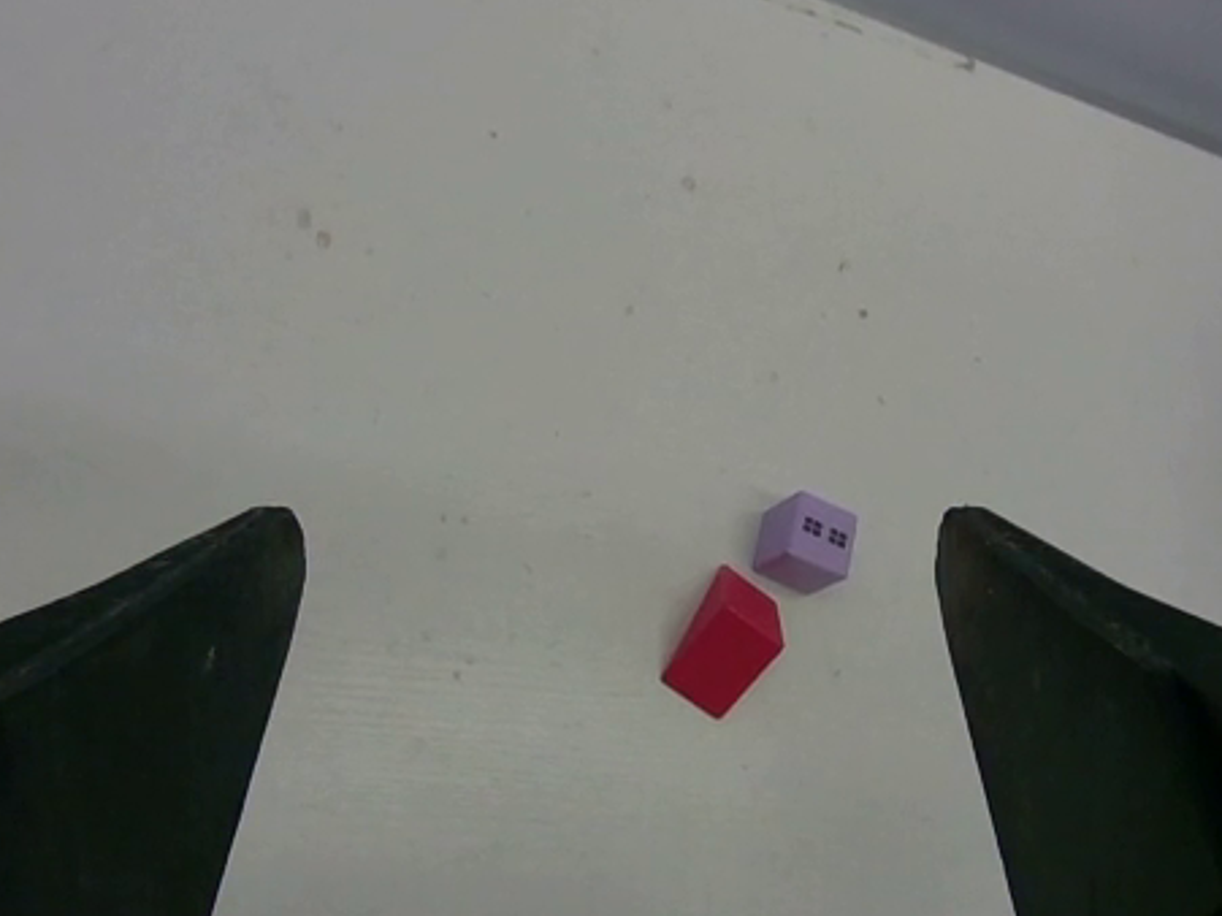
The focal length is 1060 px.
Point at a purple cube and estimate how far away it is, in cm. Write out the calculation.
Pixel: (803, 554)
Endpoints: (762, 522), (848, 562)
Span in pixels = sqrt((848 - 762)^2 + (562 - 522)^2) = 95 px
Physical span ≈ 4.0 cm
Depth = focal length * physical span / span in pixels = 1060 * 4.0 / 95 = 44.6 cm
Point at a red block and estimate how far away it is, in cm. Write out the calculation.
Pixel: (732, 640)
Endpoints: (689, 700), (762, 592)
Span in pixels = sqrt((762 - 689)^2 + (700 - 592)^2) = 130 px
Physical span ≈ 5.2 cm
Depth = focal length * physical span / span in pixels = 1060 * 5.2 / 130 = 42.4 cm
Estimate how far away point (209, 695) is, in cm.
12.1
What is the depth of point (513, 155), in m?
0.480
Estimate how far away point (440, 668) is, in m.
0.377
